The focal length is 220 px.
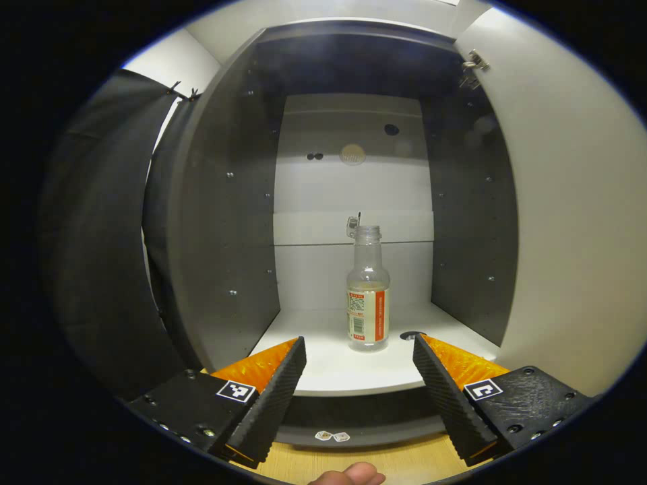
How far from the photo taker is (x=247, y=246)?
303 mm

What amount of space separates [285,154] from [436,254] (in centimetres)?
40.7

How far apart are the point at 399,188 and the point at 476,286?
276mm

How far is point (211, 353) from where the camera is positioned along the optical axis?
168 mm

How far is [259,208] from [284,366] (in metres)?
0.307

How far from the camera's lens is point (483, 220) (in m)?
0.238

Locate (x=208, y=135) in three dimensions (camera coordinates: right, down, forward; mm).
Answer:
(-125, -122, 173)

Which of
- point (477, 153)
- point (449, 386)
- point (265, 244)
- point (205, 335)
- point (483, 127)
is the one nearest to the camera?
point (449, 386)

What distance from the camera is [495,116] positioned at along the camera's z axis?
160mm

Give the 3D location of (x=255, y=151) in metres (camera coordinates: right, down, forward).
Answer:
(-0.117, -0.165, 0.311)

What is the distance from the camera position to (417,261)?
0.424 m

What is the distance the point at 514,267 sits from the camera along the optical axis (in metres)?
0.174

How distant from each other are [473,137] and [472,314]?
0.316 meters

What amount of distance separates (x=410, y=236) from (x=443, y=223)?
0.077 metres

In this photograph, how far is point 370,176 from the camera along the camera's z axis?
0.427 m

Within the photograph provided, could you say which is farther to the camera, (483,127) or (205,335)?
(483,127)

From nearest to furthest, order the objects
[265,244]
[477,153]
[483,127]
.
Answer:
[483,127] < [477,153] < [265,244]

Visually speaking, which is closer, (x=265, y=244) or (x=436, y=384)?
(x=436, y=384)

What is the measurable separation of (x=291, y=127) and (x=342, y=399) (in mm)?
565

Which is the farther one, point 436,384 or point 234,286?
point 234,286

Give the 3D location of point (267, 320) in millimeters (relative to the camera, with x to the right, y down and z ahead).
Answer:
(-106, 157, 360)

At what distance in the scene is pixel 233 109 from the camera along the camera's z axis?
0.677ft

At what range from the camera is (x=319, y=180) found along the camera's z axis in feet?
1.420
